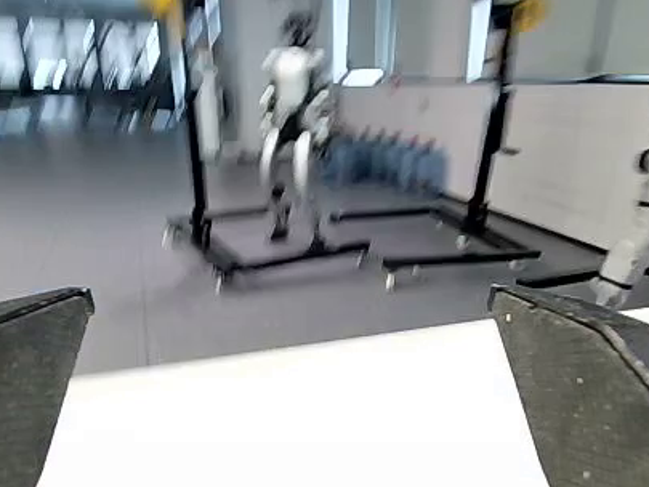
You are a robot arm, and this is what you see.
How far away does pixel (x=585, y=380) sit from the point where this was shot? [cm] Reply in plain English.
The camera is 7.3 cm from pixel (x=585, y=380).
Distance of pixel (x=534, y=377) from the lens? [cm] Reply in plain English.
8.6 cm.
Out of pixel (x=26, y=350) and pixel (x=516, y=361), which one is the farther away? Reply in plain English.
It's pixel (x=516, y=361).
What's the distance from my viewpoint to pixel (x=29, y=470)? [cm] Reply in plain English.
7.1 cm.
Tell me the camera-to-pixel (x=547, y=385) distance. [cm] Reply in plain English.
That's 8.2 cm.
